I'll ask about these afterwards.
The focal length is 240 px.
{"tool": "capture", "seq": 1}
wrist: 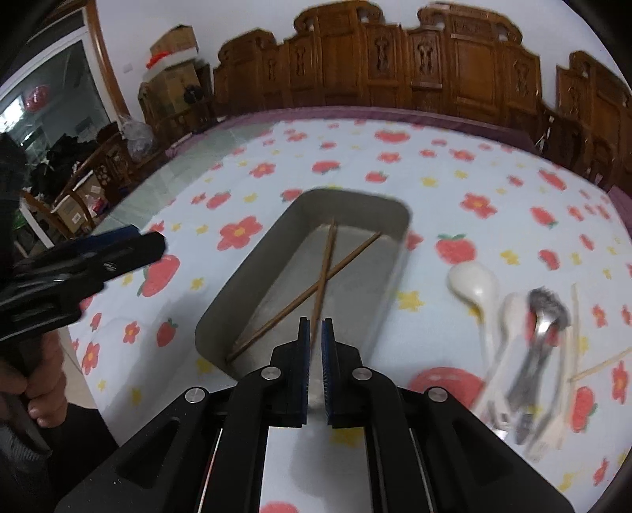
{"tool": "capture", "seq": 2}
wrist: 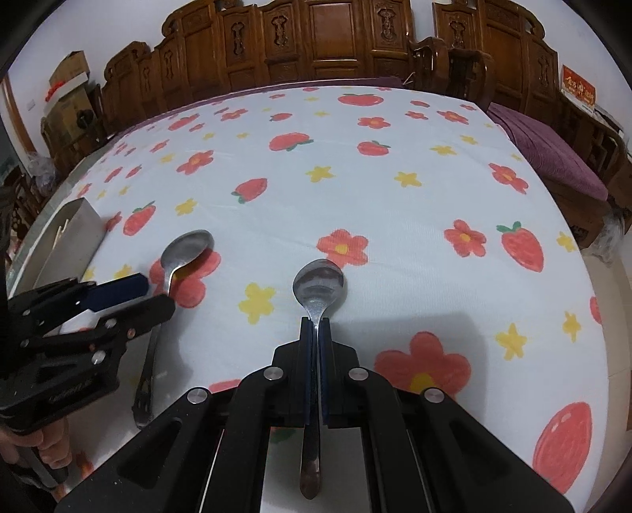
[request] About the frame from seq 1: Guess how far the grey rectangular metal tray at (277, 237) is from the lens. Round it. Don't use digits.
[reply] Twenty-four centimetres
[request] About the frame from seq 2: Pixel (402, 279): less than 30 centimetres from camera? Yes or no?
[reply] Yes
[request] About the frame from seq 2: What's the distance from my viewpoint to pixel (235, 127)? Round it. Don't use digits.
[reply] Thirty-two centimetres
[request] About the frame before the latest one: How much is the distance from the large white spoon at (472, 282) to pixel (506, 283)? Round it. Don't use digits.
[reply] Five centimetres
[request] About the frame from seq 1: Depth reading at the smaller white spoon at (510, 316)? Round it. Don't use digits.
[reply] Seventeen centimetres
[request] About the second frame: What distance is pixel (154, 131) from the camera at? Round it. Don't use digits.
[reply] Forty-four centimetres
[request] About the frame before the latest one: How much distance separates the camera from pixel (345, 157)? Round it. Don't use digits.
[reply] Forty-two centimetres
